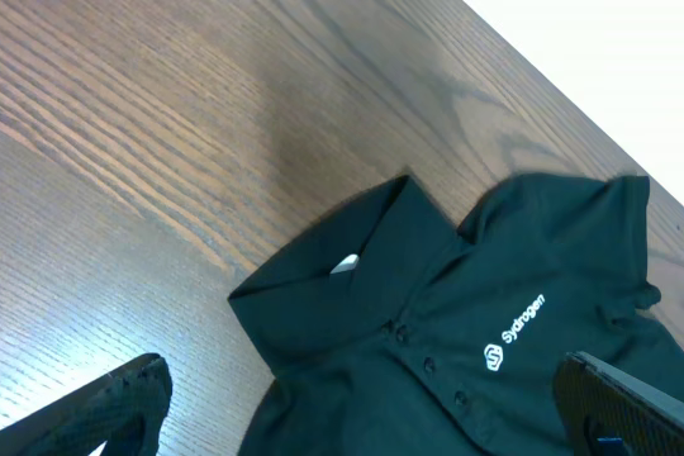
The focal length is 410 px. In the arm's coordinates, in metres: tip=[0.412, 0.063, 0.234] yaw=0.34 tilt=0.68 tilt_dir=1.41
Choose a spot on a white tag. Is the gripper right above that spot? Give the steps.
White tag: at (348, 264)
Spot straight below the gripper: (250, 308)
Error right in the image ≈ 0.081 m
Error up in the image ≈ 0.036 m
Image right, in the arm's axes = (cos(yaw), sin(yaw)) = (cos(0.34), sin(0.34)) = (0.943, 0.333)
Image up, in the arm's axes = (-sin(yaw), cos(yaw)) = (-0.333, 0.943)
Move = error right × image right + error up × image up = 0.081 × (0.943, 0.333) + 0.036 × (-0.333, 0.943) = (0.064, 0.061) m
Target = tip + move = (0.412, 0.063) + (0.064, 0.061) = (0.476, 0.124) m
Length of the move = √(0.064² + 0.061²) = 0.088 m
Lined up (within 0.02 m)? 0.088 ≥ 0.02, so no
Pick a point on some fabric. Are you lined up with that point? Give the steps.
Fabric: at (413, 343)
Spot straight below the gripper: (250, 308)
Error right in the image ≈ 0.139 m
Error up in the image ≈ -0.032 m
Image right, in the arm's axes = (cos(yaw), sin(yaw)) = (cos(0.34), sin(0.34)) = (0.943, 0.333)
Image up, in the arm's axes = (-sin(yaw), cos(yaw)) = (-0.333, 0.943)
Move = error right × image right + error up × image up = 0.139 × (0.943, 0.333) + (-0.032) × (-0.333, 0.943) = (0.142, 0.016) m
Target = tip + move = (0.412, 0.063) + (0.142, 0.016) = (0.554, 0.079) m
Length of the move = √(0.142² + 0.016²) = 0.143 m
Lined up (within 0.02 m)? 0.143 ≥ 0.02, so no
